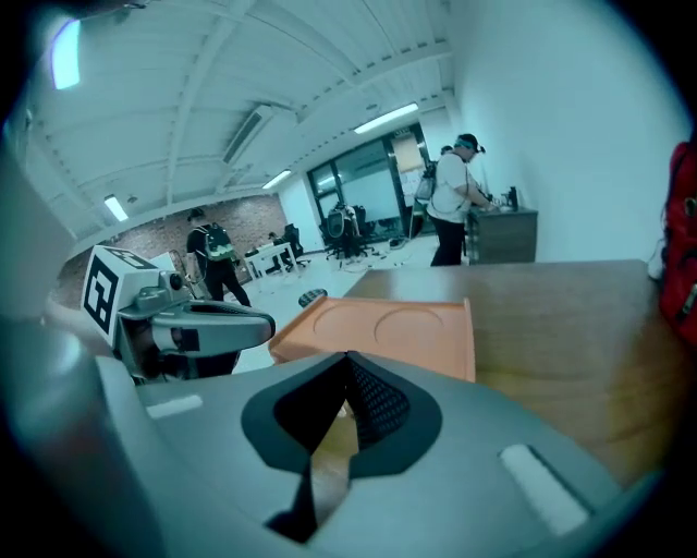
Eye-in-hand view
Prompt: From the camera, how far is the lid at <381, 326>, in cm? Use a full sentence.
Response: The camera sees the lid at <381, 326> at a depth of 21.1 cm.

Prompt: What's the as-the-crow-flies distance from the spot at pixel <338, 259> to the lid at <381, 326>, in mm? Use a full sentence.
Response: The lid at <381, 326> lies at a distance from the spot at pixel <338, 259> of about 3704 mm.

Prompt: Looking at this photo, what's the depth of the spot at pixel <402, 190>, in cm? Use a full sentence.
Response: In camera coordinates, the spot at pixel <402, 190> has a depth of 355.2 cm.

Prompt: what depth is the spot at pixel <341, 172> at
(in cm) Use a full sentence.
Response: The spot at pixel <341, 172> appears at a camera distance of 414.3 cm.

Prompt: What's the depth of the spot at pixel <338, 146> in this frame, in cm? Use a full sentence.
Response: Seen from the camera, the spot at pixel <338, 146> lies at a depth of 361.5 cm.

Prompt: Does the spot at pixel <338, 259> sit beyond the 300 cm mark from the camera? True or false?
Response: true

